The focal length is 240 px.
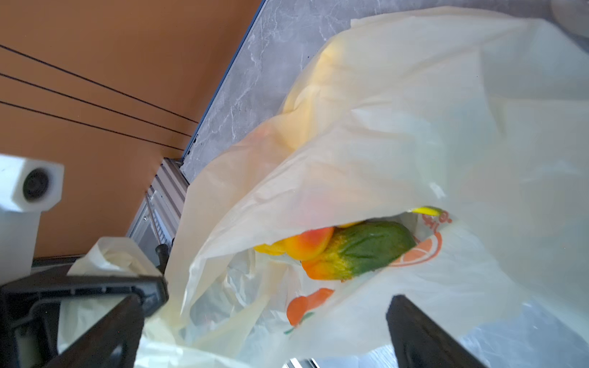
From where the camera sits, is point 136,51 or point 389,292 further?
point 136,51

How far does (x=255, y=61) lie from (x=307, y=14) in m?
0.111

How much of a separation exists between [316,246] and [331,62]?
185 mm

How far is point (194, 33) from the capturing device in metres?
0.425

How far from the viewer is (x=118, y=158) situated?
457 mm

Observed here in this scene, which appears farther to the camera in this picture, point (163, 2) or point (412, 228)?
point (163, 2)

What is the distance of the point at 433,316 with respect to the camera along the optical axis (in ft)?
0.680

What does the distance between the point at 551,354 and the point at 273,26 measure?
493 millimetres

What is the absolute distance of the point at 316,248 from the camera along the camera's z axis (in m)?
0.264

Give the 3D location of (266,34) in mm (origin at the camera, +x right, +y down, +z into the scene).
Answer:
(-52, -251, 418)

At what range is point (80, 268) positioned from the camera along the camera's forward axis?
14.1cm

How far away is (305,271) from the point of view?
1.003ft

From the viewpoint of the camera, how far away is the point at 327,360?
31.5 centimetres

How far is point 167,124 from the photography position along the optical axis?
492 mm

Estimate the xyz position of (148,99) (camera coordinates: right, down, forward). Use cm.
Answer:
(-28.3, -15.3, 43.4)

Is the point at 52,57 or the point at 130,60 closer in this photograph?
the point at 52,57

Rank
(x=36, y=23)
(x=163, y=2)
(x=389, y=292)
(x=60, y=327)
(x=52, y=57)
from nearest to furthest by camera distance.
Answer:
(x=60, y=327) < (x=389, y=292) < (x=36, y=23) < (x=52, y=57) < (x=163, y=2)

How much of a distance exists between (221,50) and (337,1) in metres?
0.250

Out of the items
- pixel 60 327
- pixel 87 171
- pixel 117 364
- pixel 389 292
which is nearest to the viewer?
pixel 117 364

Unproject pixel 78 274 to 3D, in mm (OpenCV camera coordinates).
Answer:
(-131, 52, 137)

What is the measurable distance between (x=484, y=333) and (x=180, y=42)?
559 millimetres

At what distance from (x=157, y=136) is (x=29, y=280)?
16.49 inches

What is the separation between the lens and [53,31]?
29.3cm
